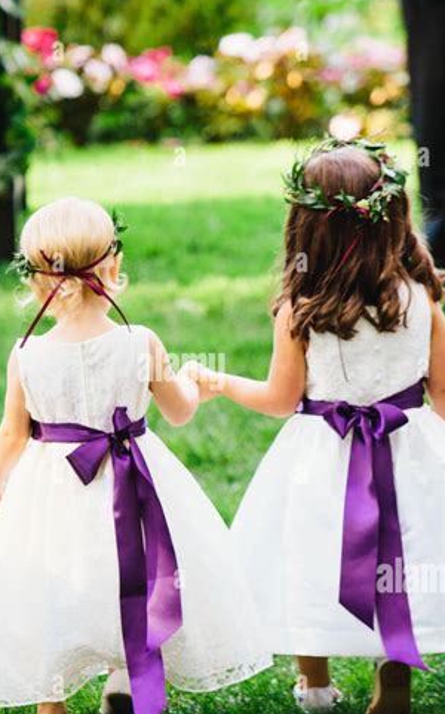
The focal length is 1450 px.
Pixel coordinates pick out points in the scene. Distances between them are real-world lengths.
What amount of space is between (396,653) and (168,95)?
27.8ft

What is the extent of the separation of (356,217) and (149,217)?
4.74 m

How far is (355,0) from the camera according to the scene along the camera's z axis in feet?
38.4

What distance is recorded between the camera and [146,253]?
6.65 meters

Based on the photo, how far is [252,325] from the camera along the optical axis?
5.61m

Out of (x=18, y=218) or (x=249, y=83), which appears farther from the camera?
(x=249, y=83)

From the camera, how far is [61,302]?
277cm

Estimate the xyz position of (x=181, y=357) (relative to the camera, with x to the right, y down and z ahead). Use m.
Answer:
(-0.14, 0.00, 5.05)

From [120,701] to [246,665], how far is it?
278 millimetres

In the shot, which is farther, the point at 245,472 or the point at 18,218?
the point at 18,218

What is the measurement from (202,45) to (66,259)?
9.86 metres

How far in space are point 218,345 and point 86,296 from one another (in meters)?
2.51

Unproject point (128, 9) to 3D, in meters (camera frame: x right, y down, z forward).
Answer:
(-0.79, -2.92, 12.31)

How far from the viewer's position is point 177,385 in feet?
9.29

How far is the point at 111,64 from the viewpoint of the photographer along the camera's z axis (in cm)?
1102

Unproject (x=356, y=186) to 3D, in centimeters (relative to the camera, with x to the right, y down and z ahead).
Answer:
(26, -33, 286)

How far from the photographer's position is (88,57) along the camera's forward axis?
37.0 feet

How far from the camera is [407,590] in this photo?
9.33 feet

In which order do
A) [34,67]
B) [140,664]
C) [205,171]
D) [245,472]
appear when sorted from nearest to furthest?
[140,664], [245,472], [34,67], [205,171]

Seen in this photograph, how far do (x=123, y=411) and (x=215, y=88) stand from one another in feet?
27.6

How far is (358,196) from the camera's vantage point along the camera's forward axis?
2865 millimetres

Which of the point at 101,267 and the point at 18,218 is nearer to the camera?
the point at 101,267

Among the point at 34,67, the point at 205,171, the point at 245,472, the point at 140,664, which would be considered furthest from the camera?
the point at 205,171
